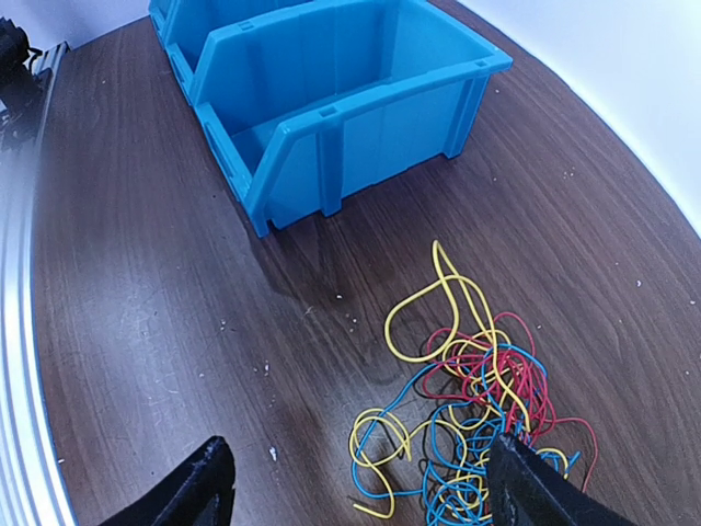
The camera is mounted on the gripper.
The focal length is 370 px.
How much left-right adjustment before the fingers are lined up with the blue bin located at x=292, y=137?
Roughly 3.9 centimeters to the left for the blue bin located at x=292, y=137.
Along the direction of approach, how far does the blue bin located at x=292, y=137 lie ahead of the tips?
Still 15.7 centimeters.
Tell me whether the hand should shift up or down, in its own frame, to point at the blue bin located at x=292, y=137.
To aim directly at the blue bin located at x=292, y=137, the end effector must shift, in its own frame, up.
